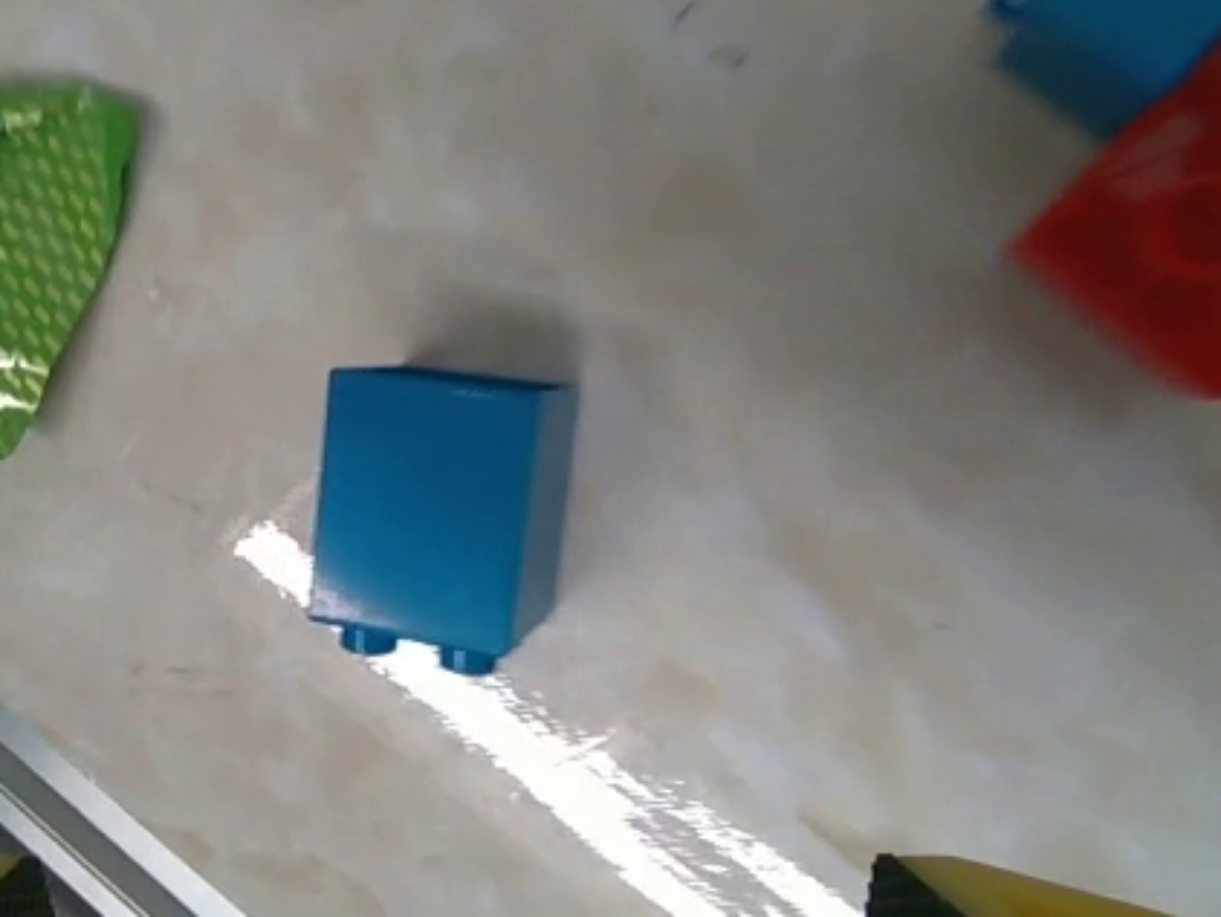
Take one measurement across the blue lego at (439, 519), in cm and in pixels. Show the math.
Real size ≈ 3.9 cm
Endpoints: (426, 642), (455, 374)
Apparent size = √((455 − 426)² + (642 − 374)²) = 270 px
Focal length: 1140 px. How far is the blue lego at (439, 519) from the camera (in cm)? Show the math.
Distance = focal length × real size / apparent size = 1140 × 3.9 / 270 = 16.5 cm
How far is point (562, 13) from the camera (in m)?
0.181
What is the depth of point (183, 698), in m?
0.216
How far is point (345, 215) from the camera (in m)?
0.196
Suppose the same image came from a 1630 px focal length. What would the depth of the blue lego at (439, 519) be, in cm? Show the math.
Distance = focal length × real size / apparent size = 1630 × 3.9 / 270 = 23.5 cm
